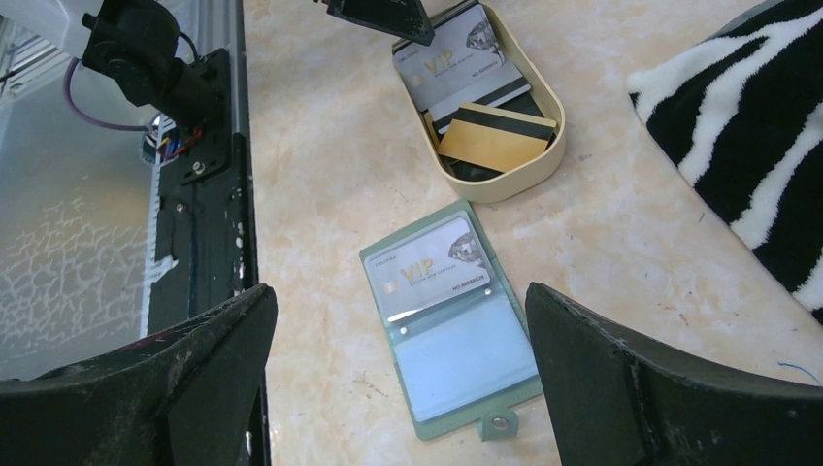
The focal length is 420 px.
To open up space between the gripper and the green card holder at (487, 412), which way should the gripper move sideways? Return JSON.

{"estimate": "left"}

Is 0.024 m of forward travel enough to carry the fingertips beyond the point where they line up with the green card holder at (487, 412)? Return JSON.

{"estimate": true}

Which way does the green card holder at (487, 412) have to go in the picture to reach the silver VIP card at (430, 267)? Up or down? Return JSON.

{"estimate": "up"}

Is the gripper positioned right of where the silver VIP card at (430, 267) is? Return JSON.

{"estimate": false}

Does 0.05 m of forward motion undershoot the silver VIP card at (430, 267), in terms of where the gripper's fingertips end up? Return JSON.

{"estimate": true}

